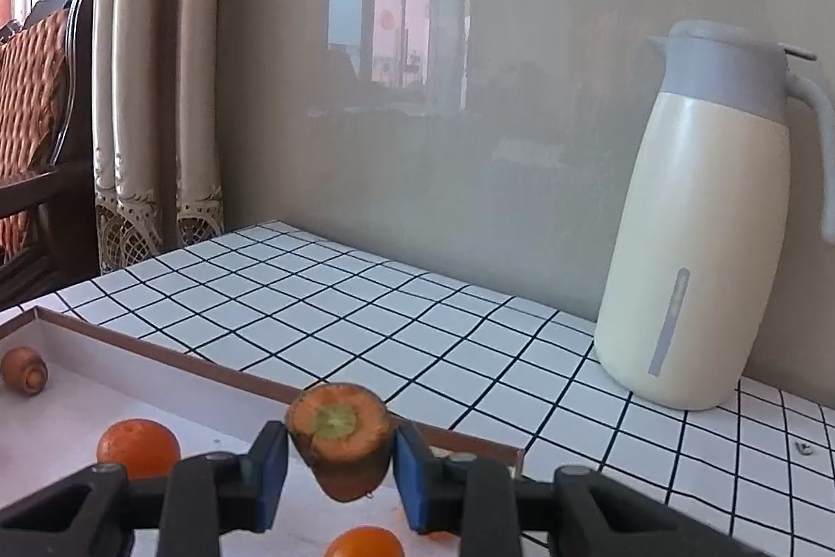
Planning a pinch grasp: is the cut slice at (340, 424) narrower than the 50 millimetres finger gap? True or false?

true

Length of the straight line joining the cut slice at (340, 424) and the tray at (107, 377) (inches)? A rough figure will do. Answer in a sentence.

Taking depth into account, the cut slice at (340, 424) and the tray at (107, 377) are 9 inches apart.

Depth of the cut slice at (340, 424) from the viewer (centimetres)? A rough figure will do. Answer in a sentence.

The depth of the cut slice at (340, 424) is 14 centimetres.

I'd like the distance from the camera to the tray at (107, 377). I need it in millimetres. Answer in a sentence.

In this image, the depth of the tray at (107, 377) is roughly 313 millimetres.

